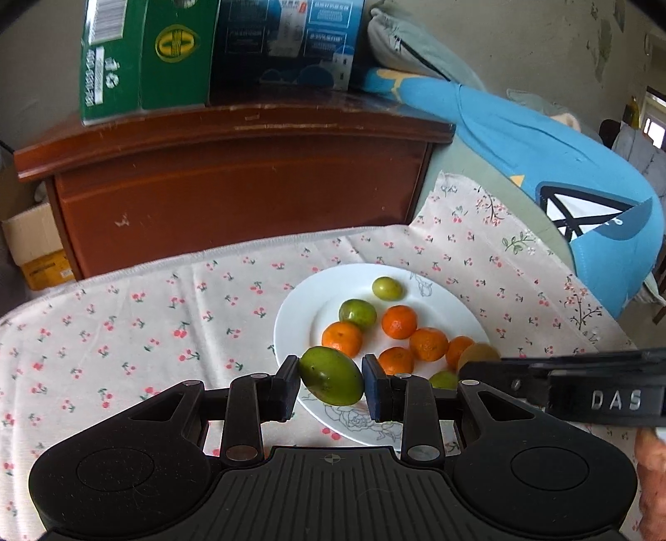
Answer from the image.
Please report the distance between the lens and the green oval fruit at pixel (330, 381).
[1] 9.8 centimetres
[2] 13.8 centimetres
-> 2
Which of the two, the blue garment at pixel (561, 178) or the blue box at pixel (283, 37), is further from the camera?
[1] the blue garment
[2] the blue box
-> 2
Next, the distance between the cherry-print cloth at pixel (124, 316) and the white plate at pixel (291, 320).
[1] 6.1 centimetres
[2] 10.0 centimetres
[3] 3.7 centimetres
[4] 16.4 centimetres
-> 4
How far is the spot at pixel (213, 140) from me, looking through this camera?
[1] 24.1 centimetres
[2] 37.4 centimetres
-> 1
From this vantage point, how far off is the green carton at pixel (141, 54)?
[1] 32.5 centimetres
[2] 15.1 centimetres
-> 2
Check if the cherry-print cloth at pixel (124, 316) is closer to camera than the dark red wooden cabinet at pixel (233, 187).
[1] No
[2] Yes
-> 2
